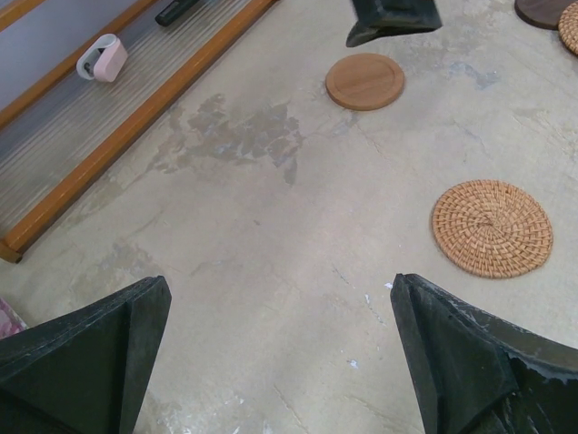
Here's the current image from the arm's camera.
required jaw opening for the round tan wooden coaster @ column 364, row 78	8.9 centimetres
